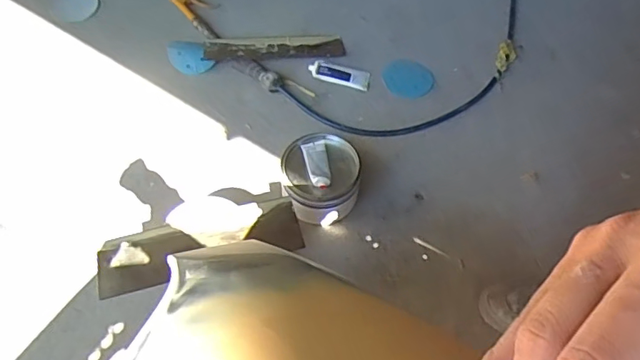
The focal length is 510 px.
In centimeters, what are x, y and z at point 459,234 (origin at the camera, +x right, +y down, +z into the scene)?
(26.5, 10.4, 97.6)

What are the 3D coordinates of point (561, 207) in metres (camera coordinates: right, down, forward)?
(0.469, 0.053, 0.998)

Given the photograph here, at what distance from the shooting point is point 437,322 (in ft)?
2.81

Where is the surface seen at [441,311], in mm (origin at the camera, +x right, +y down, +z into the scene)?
(204, 222, 866)

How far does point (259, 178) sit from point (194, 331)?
2.499 ft

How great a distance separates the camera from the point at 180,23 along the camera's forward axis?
1.15m

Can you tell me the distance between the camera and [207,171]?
1021mm

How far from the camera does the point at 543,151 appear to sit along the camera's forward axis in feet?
3.51

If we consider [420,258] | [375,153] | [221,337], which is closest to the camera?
[221,337]

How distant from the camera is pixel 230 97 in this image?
1088 millimetres

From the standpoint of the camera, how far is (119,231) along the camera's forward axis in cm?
98.8

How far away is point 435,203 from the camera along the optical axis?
1018 millimetres

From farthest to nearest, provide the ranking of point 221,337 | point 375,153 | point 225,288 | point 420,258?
point 375,153 > point 420,258 > point 225,288 > point 221,337

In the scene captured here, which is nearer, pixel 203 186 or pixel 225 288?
pixel 225 288

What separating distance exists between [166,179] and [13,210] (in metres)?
0.42

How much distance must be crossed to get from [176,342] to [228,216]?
557 mm

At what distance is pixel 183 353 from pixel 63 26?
1.14 meters

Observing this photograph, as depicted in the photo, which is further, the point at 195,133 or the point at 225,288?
the point at 195,133

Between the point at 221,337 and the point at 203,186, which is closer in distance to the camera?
the point at 221,337

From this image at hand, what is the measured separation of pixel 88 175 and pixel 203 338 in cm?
93.7

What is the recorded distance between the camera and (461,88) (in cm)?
118.0

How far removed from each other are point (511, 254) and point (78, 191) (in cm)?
87.9

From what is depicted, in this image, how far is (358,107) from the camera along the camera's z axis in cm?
111.5
